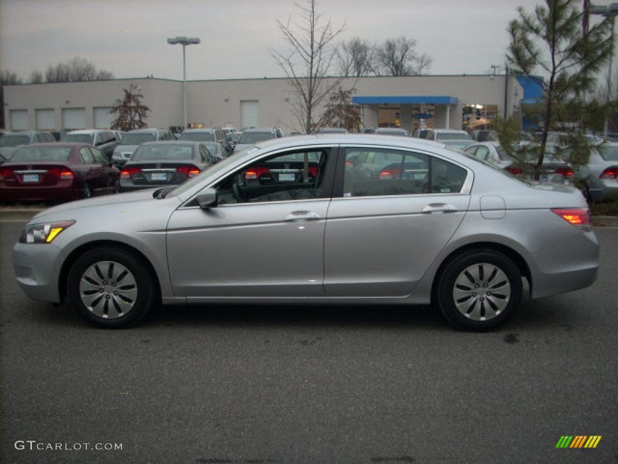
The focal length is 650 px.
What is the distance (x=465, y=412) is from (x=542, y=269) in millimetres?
1977

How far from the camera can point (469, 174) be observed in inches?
223

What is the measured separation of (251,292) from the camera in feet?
18.2

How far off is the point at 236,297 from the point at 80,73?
78355 millimetres

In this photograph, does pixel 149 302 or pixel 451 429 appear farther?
pixel 149 302

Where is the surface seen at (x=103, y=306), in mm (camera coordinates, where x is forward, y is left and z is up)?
(5562, 1747, -628)

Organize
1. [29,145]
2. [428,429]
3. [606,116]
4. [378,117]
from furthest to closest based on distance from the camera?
1. [378,117]
2. [29,145]
3. [606,116]
4. [428,429]

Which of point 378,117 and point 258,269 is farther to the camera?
point 378,117

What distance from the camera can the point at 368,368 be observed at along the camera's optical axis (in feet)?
15.7

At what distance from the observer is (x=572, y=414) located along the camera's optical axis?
158 inches

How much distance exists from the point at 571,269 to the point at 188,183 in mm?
3449

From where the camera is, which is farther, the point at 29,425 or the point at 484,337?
the point at 484,337

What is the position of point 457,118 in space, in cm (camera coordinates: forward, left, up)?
(5381, -1218, 930)

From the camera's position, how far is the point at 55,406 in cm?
412

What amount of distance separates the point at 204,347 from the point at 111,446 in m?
1.68

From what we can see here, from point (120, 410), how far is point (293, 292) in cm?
189

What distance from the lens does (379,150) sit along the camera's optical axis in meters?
5.71

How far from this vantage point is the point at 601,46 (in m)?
10.9

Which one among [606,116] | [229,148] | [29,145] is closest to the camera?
[606,116]

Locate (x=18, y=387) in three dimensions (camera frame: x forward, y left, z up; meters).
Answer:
(4.40, 1.95, -1.05)

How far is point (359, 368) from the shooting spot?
189 inches

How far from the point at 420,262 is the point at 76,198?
31.7 feet

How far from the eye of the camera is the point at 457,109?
5375 centimetres
